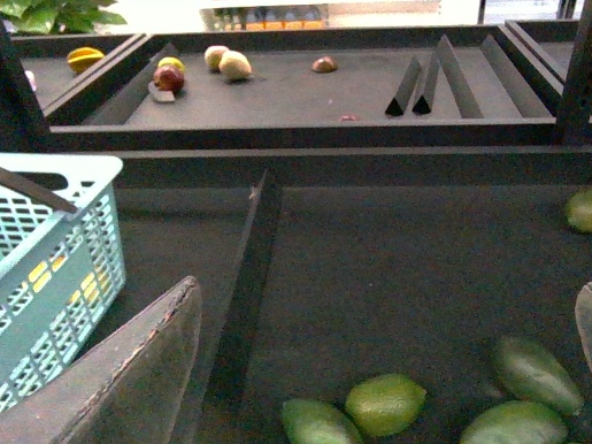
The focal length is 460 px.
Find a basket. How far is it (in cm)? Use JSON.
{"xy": [52, 259], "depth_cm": 46.2}
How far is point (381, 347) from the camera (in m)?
0.567
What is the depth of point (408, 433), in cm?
48.3
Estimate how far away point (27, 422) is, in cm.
6.1
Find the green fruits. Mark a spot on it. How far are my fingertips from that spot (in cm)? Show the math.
Where the fingertips would meet: at (387, 297), depth ≈ 10.0 cm
Green fruits: at (385, 404), depth ≈ 45.2 cm
Ahead = object depth - fingertip depth = 45.2 - 10.0 = 35.2 cm
Right of the fingertips ≈ 2.6 cm
Down from the fingertips ≈ 18.6 cm
Straight-line distance = √(ahead² + right² + down²) = √(35.2² + 2.6² + 18.6²) = 39.9 cm
